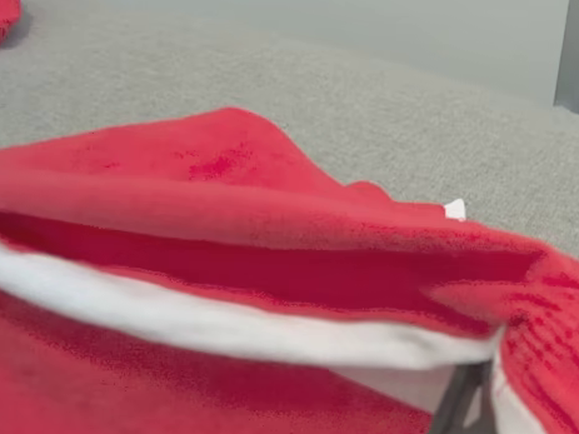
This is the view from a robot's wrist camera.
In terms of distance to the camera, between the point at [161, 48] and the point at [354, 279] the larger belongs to the point at [161, 48].
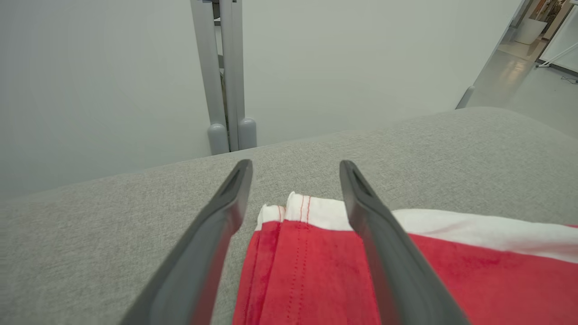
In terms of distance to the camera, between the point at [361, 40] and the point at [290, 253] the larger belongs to the point at [361, 40].
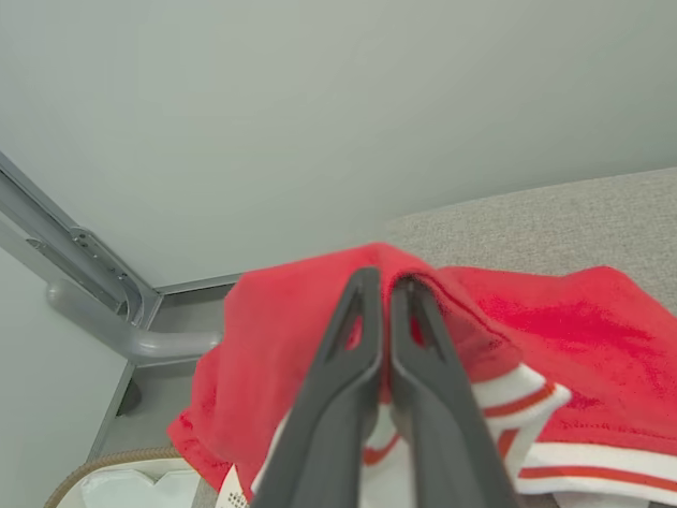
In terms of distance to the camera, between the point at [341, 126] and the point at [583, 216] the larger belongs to the point at [341, 126].
